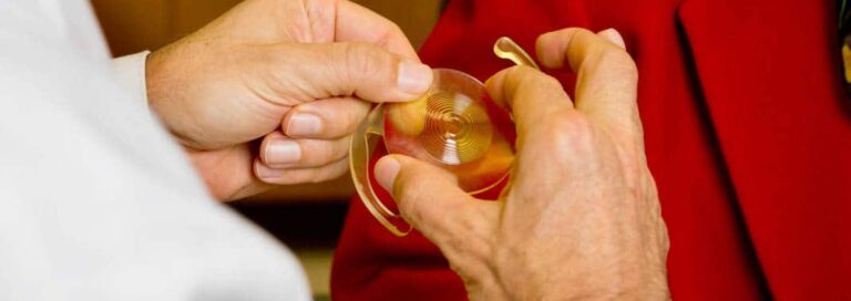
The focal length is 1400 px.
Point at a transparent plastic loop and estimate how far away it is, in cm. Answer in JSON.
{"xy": [440, 136], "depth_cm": 57.3}
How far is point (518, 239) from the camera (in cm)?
50.4
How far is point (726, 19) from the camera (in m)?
0.64
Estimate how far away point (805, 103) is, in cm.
63.4
